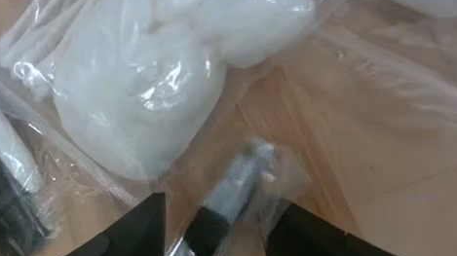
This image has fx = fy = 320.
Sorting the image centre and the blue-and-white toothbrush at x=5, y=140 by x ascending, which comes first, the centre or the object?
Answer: the object
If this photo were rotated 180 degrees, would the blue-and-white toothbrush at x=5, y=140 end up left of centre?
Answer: no
